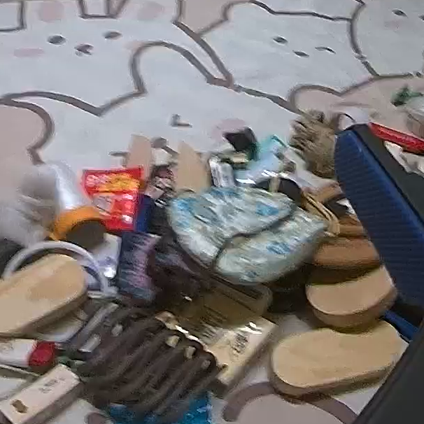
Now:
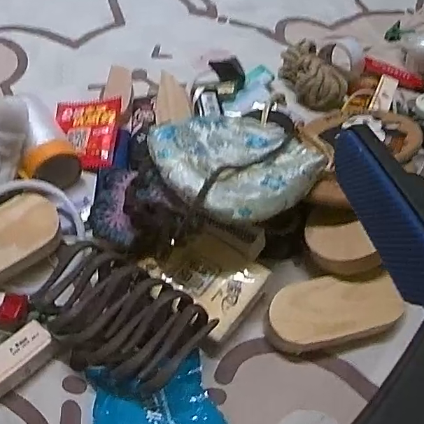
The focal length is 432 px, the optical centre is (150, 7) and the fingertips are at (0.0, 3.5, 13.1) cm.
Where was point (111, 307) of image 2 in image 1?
[132, 354]
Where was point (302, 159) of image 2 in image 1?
[306, 226]
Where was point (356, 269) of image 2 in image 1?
[353, 322]
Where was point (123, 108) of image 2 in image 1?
[144, 176]
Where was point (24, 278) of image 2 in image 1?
[53, 328]
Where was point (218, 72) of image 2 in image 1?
[232, 142]
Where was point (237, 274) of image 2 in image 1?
[245, 326]
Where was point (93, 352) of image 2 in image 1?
[114, 392]
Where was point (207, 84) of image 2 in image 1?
[222, 154]
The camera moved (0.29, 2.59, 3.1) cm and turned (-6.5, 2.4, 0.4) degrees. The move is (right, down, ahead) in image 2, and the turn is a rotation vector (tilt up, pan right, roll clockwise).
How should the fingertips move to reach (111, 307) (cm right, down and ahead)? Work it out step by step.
Same point in image 1: (132, 354)
Lens distortion: too large to triangulate
Depth by eye ≈ 18.5 cm
Right of the camera ≈ -2.0 cm
Down from the camera ≈ 15.7 cm
From the fingertips = (right, down, depth) - fingertips = (-2.0, 15.7, 18.5) - (0.0, 3.5, 13.1) = (-2.0, 12.2, 5.4) cm
Is that point where the fingertips would close? no
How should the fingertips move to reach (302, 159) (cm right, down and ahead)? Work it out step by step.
Same point in image 1: (306, 226)
Lens distortion: too large to triangulate
Depth by eye ≈ 24.3 cm
Right of the camera ≈ 9.4 cm
Down from the camera ≈ 9.4 cm
From the fingertips = (right, down, depth) - fingertips = (9.4, 9.4, 24.3) - (0.0, 3.5, 13.1) = (9.4, 5.9, 11.2) cm
Is that point where the fingertips would close? no
